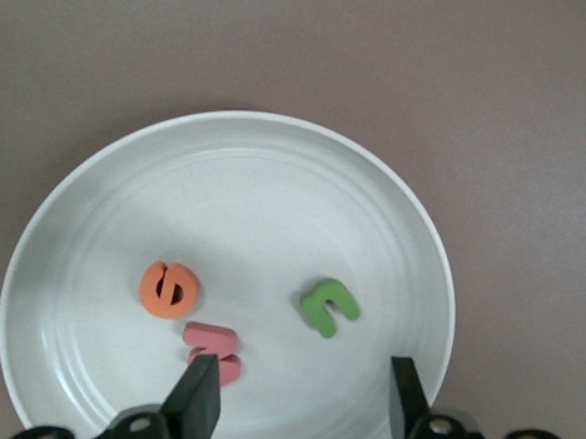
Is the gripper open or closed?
It is open.

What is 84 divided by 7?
84 divided by 7 is 12.

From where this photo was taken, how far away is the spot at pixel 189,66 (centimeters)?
22.0

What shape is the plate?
The plate is round.

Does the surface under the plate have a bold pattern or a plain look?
It looks plain, with no bold pattern.

